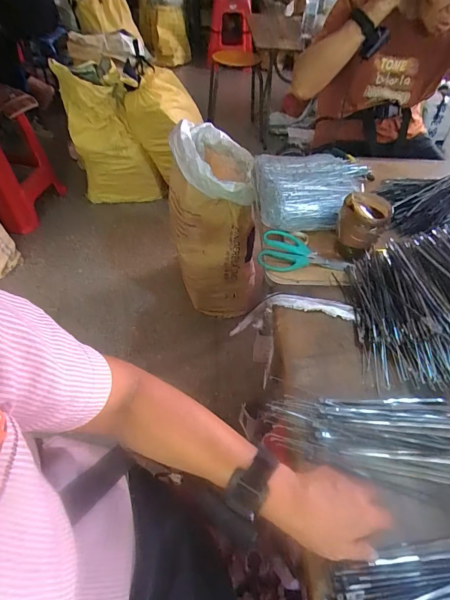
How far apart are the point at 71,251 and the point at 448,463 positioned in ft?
4.880

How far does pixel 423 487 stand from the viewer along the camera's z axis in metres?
0.412

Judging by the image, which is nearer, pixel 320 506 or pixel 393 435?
pixel 320 506

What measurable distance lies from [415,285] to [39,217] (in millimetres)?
1571

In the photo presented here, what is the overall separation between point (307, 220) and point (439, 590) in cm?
57.5

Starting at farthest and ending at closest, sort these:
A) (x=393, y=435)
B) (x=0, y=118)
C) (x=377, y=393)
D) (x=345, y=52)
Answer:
1. (x=0, y=118)
2. (x=345, y=52)
3. (x=377, y=393)
4. (x=393, y=435)

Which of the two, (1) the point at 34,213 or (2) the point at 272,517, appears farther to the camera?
(1) the point at 34,213

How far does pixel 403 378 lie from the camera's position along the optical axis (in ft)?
1.644

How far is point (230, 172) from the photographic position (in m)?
1.211

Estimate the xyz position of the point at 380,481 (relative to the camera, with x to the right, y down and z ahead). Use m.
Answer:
(0.187, 0.219, 0.415)

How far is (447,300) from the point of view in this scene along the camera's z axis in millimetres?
511

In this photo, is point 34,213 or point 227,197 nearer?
point 227,197

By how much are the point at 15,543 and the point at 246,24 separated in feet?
8.893

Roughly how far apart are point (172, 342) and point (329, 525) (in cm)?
99.5

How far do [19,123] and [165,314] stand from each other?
975 mm

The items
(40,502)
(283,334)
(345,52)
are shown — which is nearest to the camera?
(40,502)

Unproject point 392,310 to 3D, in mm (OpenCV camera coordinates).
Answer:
(262, 17, 544)

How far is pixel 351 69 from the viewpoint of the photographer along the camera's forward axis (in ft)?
2.971

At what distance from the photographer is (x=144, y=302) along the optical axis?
1377mm

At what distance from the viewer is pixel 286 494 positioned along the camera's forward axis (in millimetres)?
324

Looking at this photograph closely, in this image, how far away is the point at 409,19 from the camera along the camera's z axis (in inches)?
35.86

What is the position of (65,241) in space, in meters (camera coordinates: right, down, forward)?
(-0.684, -0.250, 1.539)

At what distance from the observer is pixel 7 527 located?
8.19 inches
